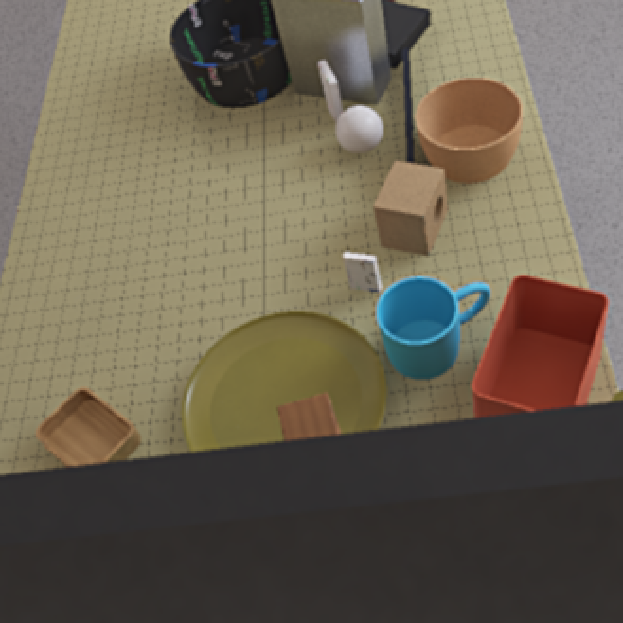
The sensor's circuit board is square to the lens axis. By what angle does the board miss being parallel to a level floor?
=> About 37°.
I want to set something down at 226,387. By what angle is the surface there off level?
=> About 1°.
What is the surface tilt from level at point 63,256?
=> About 0°.
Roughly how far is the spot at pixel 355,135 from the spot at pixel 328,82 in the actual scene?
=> About 7.6cm.
